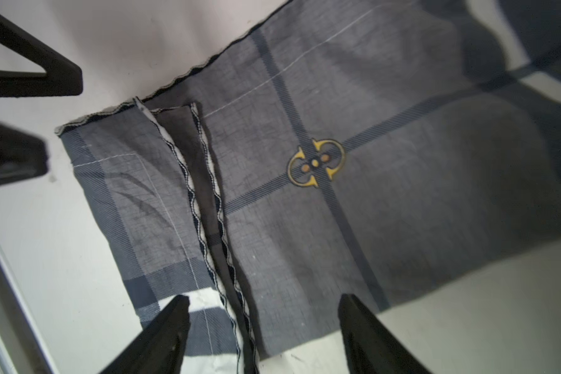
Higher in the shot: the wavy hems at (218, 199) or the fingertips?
The wavy hems at (218, 199).
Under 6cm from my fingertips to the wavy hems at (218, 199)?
No.
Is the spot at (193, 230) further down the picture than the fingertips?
No.
